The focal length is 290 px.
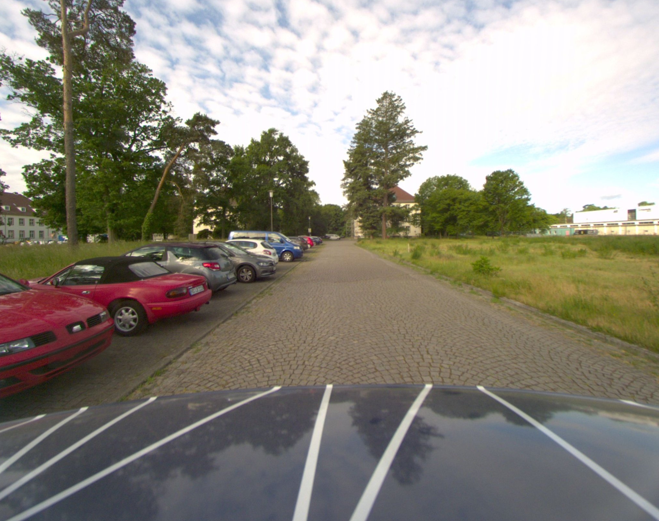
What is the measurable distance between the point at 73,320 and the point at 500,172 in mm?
53740

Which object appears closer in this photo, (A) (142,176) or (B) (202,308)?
(B) (202,308)

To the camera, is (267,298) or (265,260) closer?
(267,298)

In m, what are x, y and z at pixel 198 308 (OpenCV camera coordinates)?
(-2.36, 0.84, 5.39)

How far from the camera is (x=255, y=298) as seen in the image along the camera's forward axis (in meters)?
8.39

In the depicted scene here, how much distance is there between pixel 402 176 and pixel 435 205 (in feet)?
44.1

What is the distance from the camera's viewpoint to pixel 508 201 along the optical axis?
150 feet

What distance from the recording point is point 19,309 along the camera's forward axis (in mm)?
3460

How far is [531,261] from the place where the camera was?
47.0 ft

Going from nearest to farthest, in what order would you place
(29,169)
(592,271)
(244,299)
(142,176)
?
(244,299) → (592,271) → (142,176) → (29,169)

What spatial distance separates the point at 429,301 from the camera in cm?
751

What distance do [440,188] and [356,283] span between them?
2929 inches

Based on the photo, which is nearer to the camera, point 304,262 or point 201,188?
point 304,262

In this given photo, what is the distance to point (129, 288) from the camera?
4951 millimetres

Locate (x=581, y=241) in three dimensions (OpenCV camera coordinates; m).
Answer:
(24.21, -1.85, 28.13)

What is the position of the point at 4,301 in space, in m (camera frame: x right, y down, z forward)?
(-4.04, 0.50, 3.70)

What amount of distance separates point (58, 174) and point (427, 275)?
234ft

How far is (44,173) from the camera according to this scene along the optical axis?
54.0 m

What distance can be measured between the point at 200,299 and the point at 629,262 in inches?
730

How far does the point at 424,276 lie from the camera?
12.0 m

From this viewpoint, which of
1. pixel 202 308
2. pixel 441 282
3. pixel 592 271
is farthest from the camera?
pixel 592 271

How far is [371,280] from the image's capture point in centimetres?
1083

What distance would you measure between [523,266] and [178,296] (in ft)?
49.4
